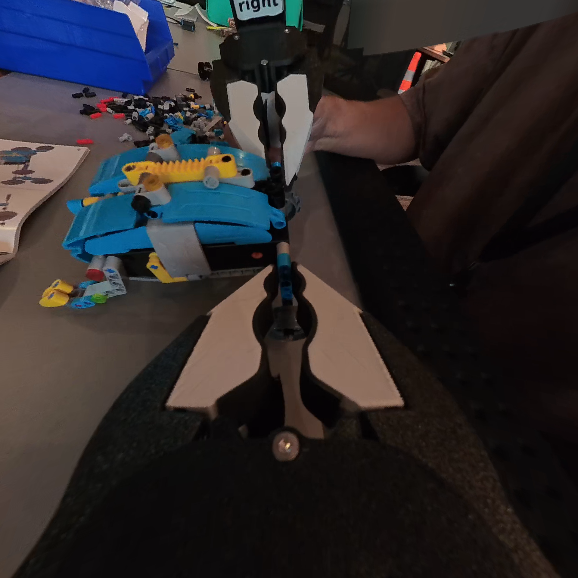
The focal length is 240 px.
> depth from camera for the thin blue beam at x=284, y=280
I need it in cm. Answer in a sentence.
The camera is separated from the thin blue beam at x=284, y=280 by 13.3 centimetres.
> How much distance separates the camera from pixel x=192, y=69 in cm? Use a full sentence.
The distance between the camera and pixel x=192, y=69 comes out to 57.8 centimetres.
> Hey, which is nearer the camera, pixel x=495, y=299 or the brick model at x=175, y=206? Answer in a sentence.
The nearer to the camera, of pixel x=495, y=299 and the brick model at x=175, y=206, is the brick model at x=175, y=206.
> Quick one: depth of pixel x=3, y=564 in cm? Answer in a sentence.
Relative to the camera, pixel x=3, y=564 sits at a depth of 10.5 centimetres.
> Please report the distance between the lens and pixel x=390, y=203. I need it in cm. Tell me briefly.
The range from the camera to pixel x=390, y=203 is 32.9 centimetres.
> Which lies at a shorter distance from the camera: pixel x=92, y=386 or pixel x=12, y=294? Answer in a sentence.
Between pixel x=92, y=386 and pixel x=12, y=294, the one more in the foreground is pixel x=92, y=386.
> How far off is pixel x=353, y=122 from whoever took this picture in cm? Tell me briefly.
Pixel x=353, y=122 sits 36.8 centimetres from the camera.
